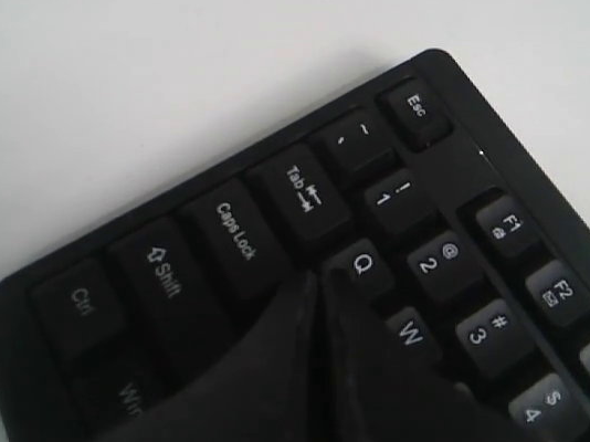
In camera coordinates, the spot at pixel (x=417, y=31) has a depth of 174 millimetres.
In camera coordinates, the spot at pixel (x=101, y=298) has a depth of 128 millimetres.
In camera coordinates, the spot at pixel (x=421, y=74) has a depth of 148 millimetres.
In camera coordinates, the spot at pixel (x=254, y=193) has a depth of 136 millimetres.
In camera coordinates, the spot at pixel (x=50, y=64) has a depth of 164 millimetres.
